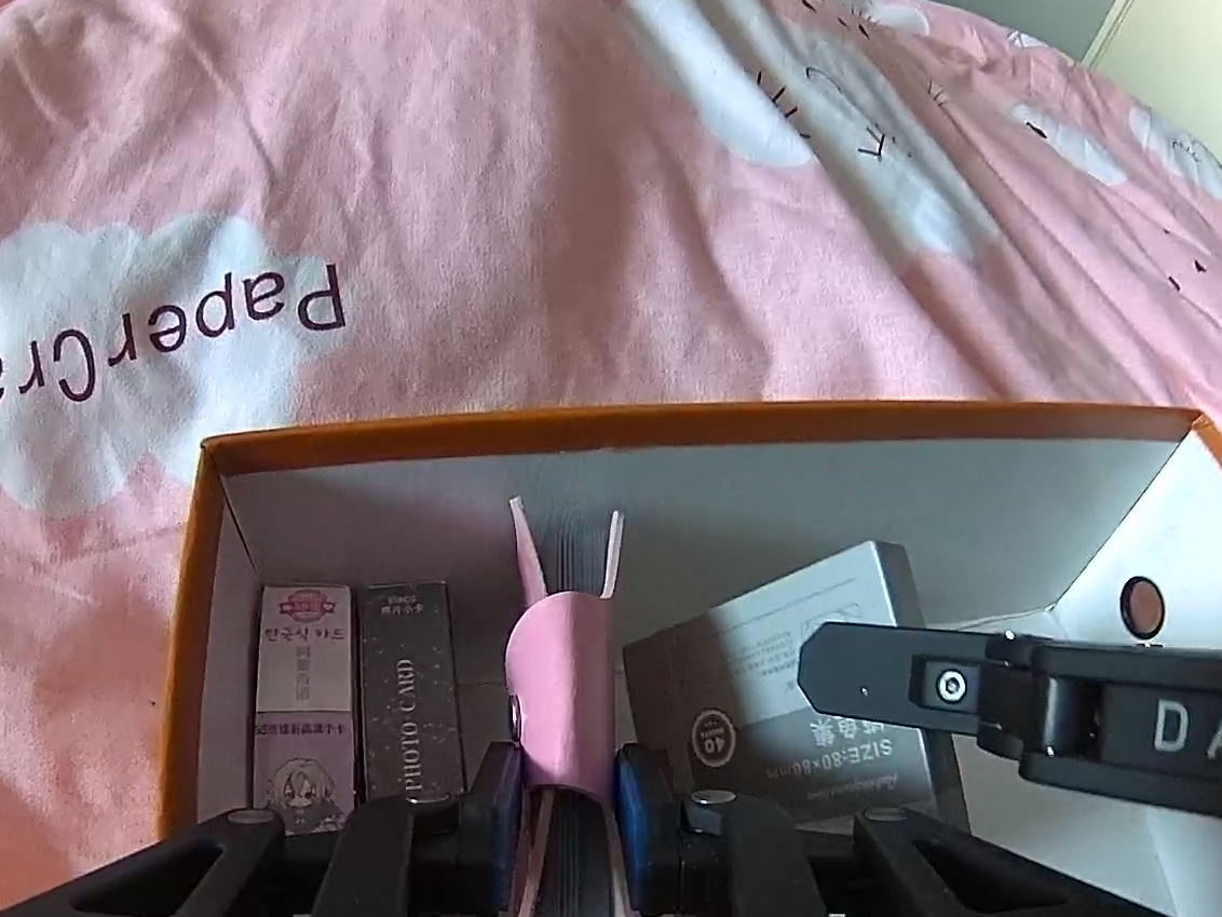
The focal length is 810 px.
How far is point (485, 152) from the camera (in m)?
0.271
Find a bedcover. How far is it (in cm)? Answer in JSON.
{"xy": [461, 173], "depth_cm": 26.8}
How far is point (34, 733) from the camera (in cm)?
20.1
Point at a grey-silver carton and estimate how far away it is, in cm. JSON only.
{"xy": [786, 714], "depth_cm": 16.9}
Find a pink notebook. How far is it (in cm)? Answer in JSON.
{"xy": [558, 693], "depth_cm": 14.6}
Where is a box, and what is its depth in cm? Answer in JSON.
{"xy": [678, 418], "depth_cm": 18.4}
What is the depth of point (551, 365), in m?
0.278
